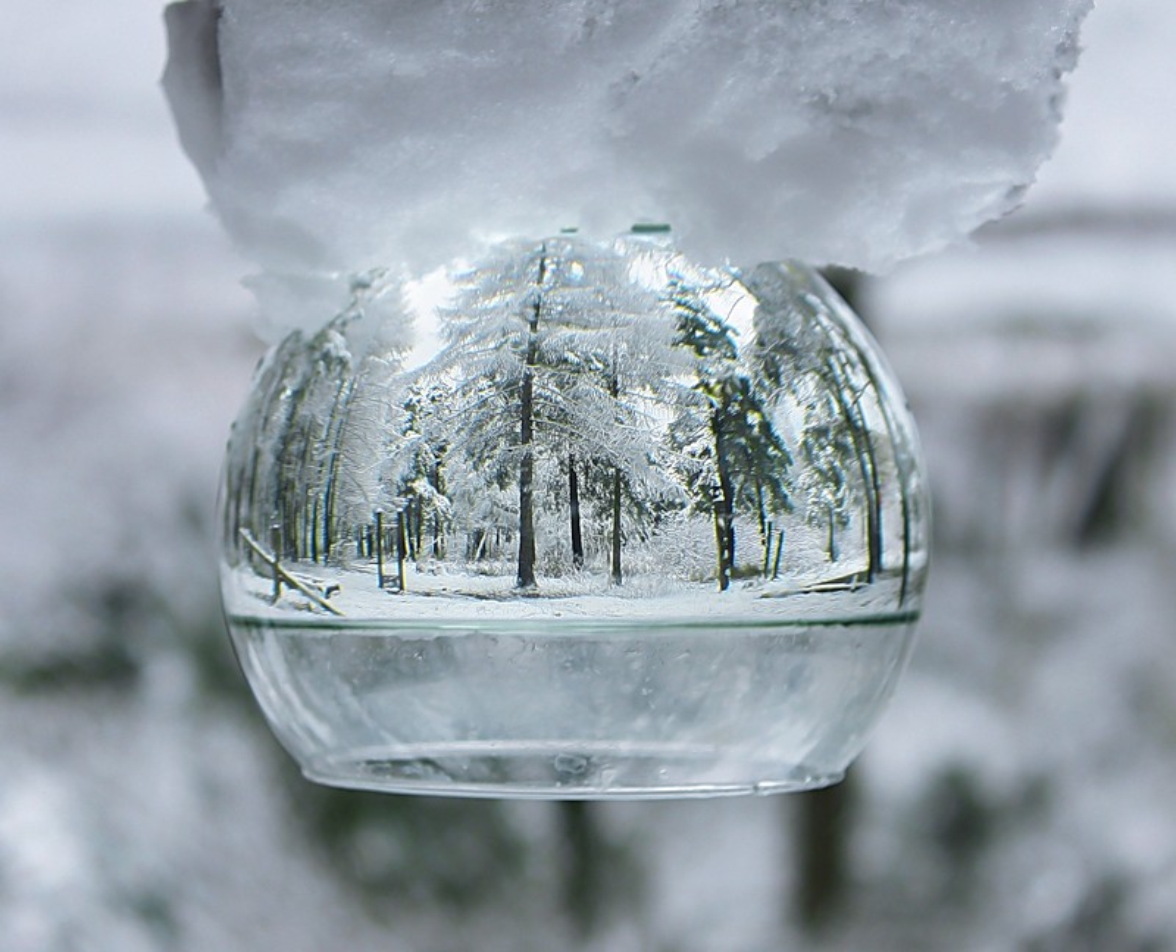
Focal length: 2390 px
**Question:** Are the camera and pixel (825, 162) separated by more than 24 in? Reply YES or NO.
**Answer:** NO.

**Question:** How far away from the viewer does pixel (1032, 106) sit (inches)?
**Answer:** 13.3

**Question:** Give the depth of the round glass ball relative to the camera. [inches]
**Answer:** 12.7

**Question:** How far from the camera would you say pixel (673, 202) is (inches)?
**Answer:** 13.2

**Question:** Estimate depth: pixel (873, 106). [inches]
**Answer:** 13.1

